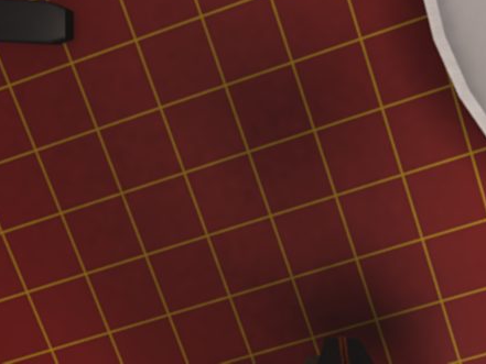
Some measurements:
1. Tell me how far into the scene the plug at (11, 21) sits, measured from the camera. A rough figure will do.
0.18 meters
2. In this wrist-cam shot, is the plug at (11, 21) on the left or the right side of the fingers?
left
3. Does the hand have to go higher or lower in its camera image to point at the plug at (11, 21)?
up
